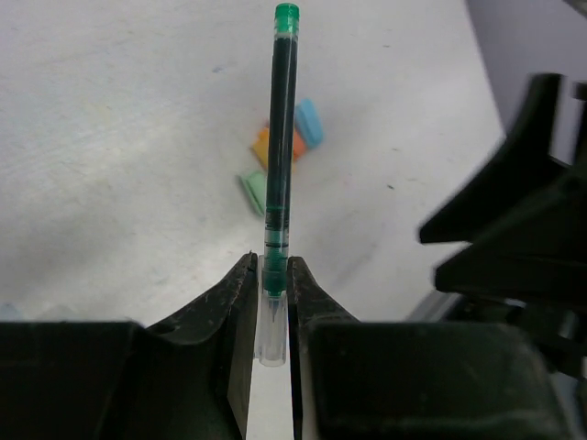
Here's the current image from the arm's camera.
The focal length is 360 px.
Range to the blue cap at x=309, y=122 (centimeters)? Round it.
35 centimeters from the camera.
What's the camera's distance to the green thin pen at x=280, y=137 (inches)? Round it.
5 inches or so.
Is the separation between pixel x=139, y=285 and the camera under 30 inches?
yes
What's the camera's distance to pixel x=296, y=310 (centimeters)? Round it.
It's 9 centimeters away.
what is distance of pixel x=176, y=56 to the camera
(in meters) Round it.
It's 0.29 meters away.
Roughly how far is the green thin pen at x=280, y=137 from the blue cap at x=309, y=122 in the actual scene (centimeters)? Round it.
About 23 centimeters apart.
